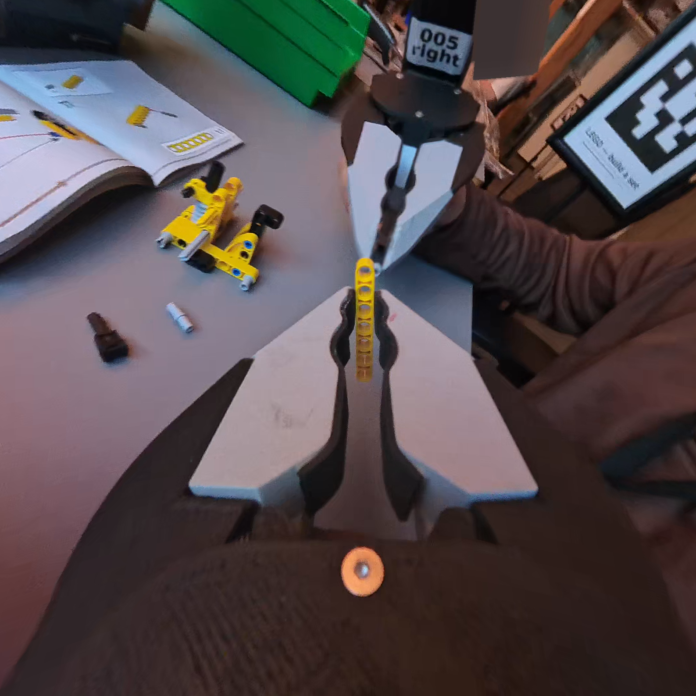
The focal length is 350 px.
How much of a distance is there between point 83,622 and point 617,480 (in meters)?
0.298

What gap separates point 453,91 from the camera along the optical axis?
0.734 feet

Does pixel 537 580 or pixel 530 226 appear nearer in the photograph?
pixel 537 580

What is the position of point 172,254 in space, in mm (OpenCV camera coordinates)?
(-97, -53, 198)

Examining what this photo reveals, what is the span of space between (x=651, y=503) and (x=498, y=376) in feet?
0.750

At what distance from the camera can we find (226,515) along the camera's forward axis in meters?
0.064

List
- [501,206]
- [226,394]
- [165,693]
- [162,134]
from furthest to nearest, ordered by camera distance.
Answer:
[501,206]
[162,134]
[226,394]
[165,693]

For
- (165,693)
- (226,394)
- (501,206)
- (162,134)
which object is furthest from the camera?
(501,206)

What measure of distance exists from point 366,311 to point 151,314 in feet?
0.350

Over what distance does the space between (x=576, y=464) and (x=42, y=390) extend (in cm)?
16.8

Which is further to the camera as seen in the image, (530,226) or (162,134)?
(530,226)

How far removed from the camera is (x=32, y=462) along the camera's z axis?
0.123m

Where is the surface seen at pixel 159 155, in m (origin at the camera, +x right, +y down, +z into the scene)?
(-0.121, -0.126, 0.228)

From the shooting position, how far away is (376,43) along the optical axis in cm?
74.2

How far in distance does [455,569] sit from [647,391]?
301mm

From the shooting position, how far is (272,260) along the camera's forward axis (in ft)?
0.782

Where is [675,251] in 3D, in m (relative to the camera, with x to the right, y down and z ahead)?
(0.313, -0.093, 0.315)

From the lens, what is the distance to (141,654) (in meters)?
0.047

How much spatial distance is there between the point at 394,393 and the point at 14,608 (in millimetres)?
119

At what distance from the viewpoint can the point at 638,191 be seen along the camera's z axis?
67.6 cm

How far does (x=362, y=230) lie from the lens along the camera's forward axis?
18.1cm

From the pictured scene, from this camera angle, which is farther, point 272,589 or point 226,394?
point 226,394

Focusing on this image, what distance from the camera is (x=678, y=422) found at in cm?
23.4
